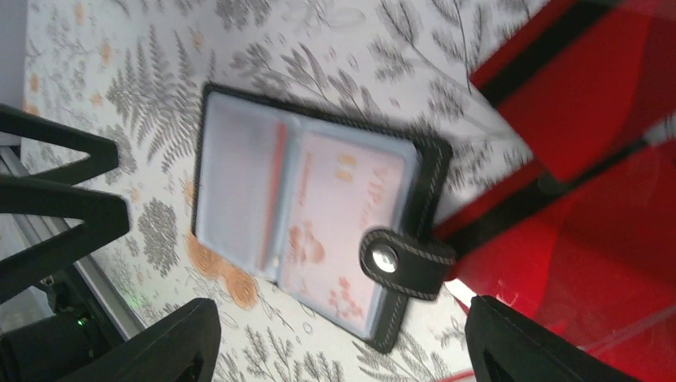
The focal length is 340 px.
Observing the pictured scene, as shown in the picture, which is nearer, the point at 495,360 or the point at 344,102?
the point at 495,360

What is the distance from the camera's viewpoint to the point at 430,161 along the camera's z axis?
0.140 meters

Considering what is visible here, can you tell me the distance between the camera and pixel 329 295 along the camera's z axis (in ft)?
0.564

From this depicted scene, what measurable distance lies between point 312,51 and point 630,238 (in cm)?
15.2

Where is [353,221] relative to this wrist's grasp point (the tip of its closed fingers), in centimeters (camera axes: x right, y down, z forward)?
(0.5, -2.1, 6.3)

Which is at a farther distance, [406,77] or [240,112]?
[240,112]

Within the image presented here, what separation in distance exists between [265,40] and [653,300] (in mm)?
202

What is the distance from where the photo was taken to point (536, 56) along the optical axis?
0.391 ft

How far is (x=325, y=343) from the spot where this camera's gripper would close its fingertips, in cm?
10.7

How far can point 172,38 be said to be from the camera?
0.233 meters

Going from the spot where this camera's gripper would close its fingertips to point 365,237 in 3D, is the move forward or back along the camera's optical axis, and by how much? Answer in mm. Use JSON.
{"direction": "forward", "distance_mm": 38}

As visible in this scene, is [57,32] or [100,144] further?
[57,32]

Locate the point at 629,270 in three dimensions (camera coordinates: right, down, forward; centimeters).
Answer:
(9.5, 2.5, 11.1)

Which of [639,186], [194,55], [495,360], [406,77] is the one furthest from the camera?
[194,55]

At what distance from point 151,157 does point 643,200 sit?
29.1cm

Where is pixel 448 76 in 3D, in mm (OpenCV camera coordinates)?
(44, -48, 138)

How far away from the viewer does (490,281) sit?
0.445 feet

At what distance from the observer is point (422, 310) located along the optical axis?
0.156m

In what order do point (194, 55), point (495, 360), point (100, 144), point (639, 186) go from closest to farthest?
point (495, 360)
point (639, 186)
point (100, 144)
point (194, 55)

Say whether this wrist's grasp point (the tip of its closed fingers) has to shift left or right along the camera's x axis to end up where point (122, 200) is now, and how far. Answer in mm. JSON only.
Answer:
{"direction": "left", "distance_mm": 86}

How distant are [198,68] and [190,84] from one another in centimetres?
1.4

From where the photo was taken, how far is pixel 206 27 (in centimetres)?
21.4

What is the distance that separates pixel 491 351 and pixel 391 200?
75mm

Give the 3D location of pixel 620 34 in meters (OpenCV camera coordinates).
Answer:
(0.088, -0.050, 0.106)

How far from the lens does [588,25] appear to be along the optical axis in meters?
0.111

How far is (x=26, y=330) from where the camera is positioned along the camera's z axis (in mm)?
301

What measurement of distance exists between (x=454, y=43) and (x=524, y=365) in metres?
0.116
